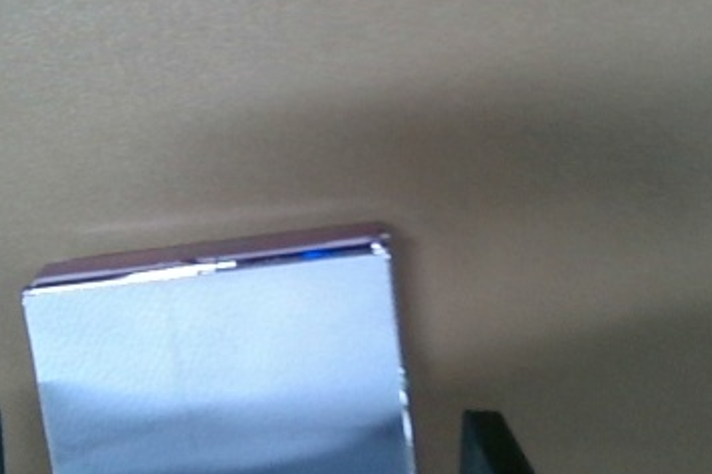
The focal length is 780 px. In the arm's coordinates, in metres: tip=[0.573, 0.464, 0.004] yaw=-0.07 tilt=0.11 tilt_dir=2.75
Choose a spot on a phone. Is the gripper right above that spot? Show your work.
Phone: at (222, 446)
Where the gripper would land: (240, 430)
Offset right in the image ≈ -0.002 m
Offset up in the image ≈ 0.001 m
Image right, in the arm's axes = (cos(yaw), sin(yaw)) = (cos(-0.07), sin(-0.07)) = (0.998, -0.070)
Image up, in the arm's axes = (-sin(yaw), cos(yaw)) = (0.070, 0.998)
Move = offset right · image right + offset up · image up = -0.002 · (0.998, -0.070) + 0.001 · (0.070, 0.998) = (-0.002, 0.001) m
Target = tip + move = (0.573, 0.464) + (-0.002, 0.001) = (0.571, 0.465) m
Length of the move = √((-0.002)² + 0.001²) = 0.002 m
Lined up (within 0.02 m)? 0.002 < 0.02, so yes
